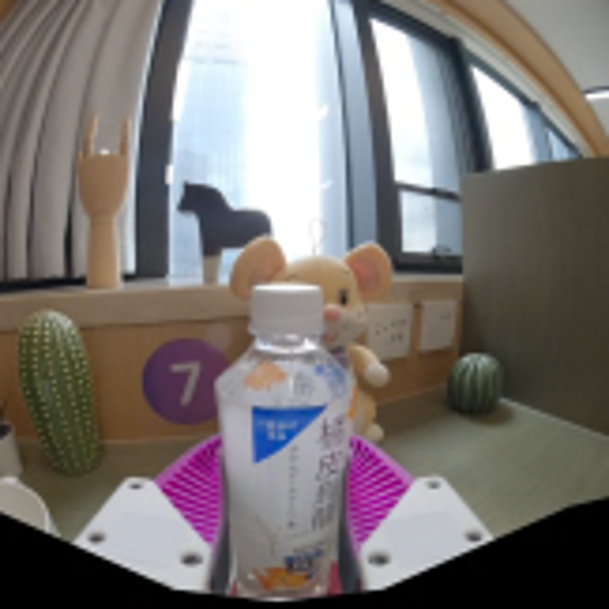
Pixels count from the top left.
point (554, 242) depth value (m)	0.38
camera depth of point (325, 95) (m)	1.12
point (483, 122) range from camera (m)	1.32
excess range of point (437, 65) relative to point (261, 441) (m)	1.24
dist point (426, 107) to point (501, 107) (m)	0.87
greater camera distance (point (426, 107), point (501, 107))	point (501, 107)
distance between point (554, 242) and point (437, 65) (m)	1.60
